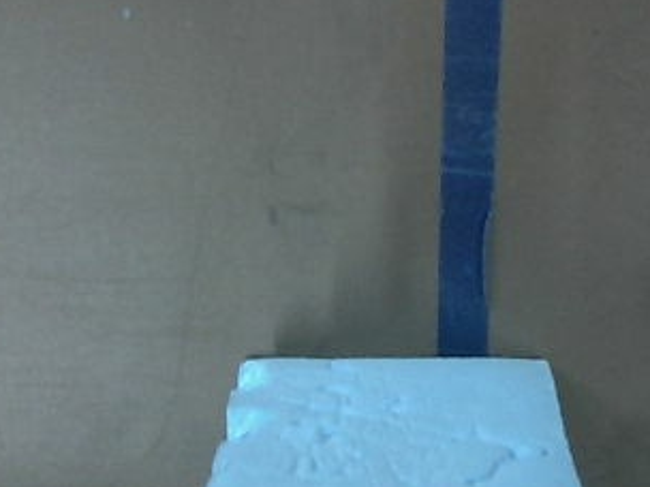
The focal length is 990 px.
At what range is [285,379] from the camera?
18.9cm

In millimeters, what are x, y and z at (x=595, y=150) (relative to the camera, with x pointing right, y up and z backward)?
(50, 17, -180)

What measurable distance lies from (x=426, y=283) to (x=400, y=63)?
0.141ft

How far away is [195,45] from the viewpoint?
0.590 feet

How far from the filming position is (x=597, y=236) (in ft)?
0.610

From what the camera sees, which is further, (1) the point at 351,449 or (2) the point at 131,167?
(2) the point at 131,167

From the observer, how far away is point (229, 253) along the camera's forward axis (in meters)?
0.193

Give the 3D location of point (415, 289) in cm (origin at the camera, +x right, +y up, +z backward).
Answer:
(1.8, -0.9, -19.3)

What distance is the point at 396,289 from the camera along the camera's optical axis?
0.633ft

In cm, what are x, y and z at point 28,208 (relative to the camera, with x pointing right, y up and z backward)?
(-5.5, 0.7, -19.3)

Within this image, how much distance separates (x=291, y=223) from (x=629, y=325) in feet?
0.227

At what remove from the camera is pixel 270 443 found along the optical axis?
168mm

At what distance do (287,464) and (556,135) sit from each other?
76 millimetres

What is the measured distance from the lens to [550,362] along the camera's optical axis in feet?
0.642

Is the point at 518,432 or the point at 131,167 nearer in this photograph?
the point at 518,432

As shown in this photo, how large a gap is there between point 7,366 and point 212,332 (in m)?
0.042

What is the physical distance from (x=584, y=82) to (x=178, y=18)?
0.073 metres

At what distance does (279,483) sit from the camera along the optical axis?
0.157 m

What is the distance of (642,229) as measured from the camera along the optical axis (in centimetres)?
18.5

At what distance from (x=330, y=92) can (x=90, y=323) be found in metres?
0.066

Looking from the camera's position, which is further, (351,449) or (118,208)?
(118,208)
